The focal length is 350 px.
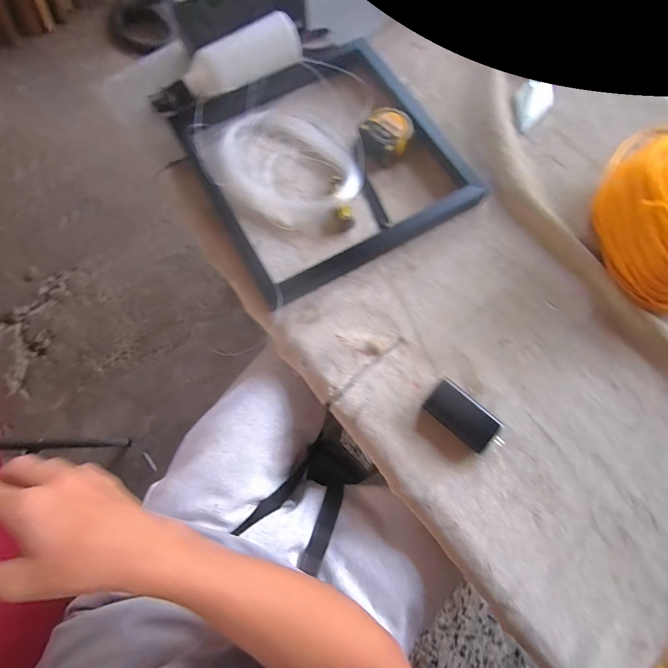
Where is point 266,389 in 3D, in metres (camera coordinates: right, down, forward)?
(-0.088, 0.073, 0.453)

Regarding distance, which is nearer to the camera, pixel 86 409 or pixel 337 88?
pixel 337 88

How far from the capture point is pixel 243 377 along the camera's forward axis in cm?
47.7

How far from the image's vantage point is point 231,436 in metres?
0.417

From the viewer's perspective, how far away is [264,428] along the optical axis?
431mm

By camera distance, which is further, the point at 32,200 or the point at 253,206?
the point at 32,200

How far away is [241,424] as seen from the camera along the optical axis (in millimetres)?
425

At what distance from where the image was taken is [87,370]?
1.210 meters

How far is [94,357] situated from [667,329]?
5.004ft

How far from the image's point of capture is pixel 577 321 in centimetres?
44.1

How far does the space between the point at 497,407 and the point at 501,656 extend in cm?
98.6

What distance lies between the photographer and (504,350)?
437 mm

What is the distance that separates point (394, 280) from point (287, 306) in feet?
0.482

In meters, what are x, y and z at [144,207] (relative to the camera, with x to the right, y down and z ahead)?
(-0.768, -0.513, 1.411)

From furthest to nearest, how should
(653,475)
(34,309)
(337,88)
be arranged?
(34,309) > (337,88) > (653,475)

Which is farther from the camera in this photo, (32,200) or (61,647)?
(32,200)

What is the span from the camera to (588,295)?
447 millimetres

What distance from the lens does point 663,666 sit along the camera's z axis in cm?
33.5

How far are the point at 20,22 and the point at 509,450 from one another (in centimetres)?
251.3

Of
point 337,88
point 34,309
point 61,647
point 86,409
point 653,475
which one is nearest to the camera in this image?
point 61,647

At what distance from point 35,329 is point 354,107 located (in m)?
1.412

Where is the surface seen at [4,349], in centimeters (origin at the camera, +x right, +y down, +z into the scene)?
(-119.7, 5.7, 126.3)

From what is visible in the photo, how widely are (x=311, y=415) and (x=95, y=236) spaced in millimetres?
1388
